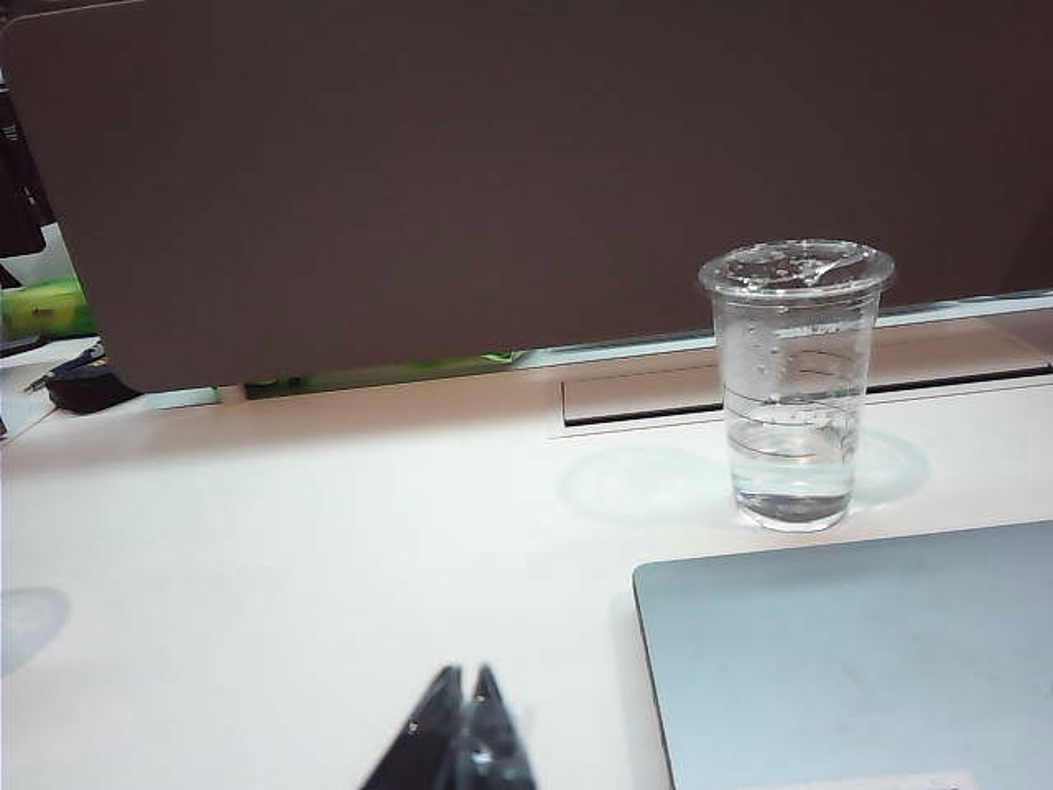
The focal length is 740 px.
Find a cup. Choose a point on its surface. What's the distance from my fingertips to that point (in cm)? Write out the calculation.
Where the fingertips would meet: at (467, 696), depth ≈ 9.5 cm
Cup: at (795, 303), depth ≈ 35.6 cm
Forward = object depth - fingertip depth = 35.6 - 9.5 = 26.1 cm
Right of the fingertips ≈ 13.1 cm
Down from the fingertips ≈ -8.2 cm
Distance = √(forward² + right² + down²) = √(26.1² + 13.1² + (-8.2)²) = 30.3 cm
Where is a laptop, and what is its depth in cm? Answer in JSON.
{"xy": [872, 665], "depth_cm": 29.7}
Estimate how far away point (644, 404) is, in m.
0.602
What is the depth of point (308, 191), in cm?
62.7
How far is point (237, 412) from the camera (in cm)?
69.7
